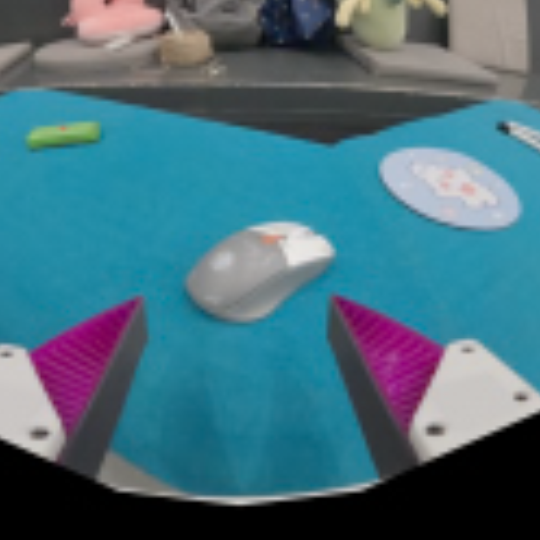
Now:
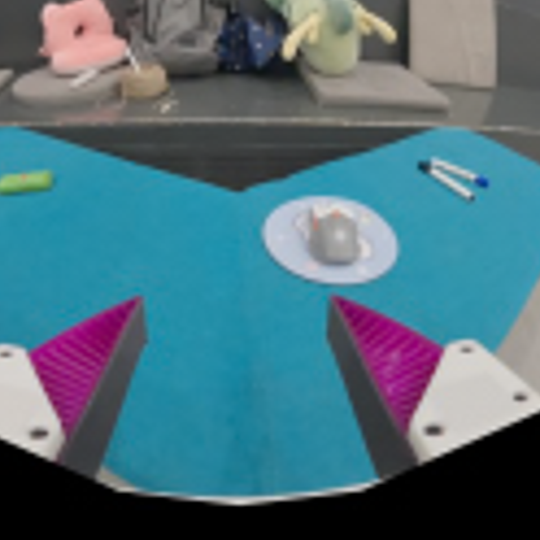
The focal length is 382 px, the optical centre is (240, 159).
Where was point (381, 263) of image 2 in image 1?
[507, 212]
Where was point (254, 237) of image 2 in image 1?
[371, 186]
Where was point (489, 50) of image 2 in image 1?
[522, 34]
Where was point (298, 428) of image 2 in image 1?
hidden
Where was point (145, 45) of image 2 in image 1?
[184, 13]
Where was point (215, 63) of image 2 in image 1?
[258, 34]
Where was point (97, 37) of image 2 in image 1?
[128, 6]
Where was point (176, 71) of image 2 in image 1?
[217, 41]
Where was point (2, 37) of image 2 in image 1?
[20, 9]
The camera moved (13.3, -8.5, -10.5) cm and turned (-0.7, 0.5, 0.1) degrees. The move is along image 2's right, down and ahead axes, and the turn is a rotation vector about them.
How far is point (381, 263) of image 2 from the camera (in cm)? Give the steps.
Same point in image 1: (507, 212)
Lens distortion: too large to triangulate
Depth ≈ 48.7 cm
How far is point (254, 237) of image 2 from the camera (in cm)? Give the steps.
Same point in image 1: (371, 186)
Lens distortion: too large to triangulate
Depth ≈ 54.5 cm
